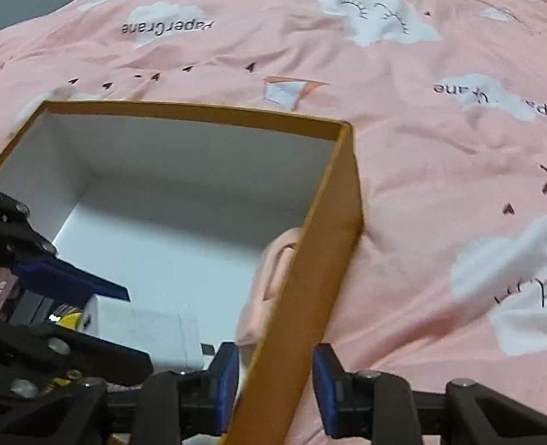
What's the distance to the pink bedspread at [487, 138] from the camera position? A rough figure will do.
46 cm
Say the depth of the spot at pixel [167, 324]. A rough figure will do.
19 cm
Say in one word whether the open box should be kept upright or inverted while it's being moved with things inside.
Upright
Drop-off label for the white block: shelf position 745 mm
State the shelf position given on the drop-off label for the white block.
745 mm
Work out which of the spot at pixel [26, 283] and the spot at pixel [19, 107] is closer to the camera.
The spot at pixel [26, 283]
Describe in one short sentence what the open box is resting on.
The open box is on a pink printed fabric.
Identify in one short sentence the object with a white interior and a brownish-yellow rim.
It is an open box.
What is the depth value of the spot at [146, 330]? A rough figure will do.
18 cm
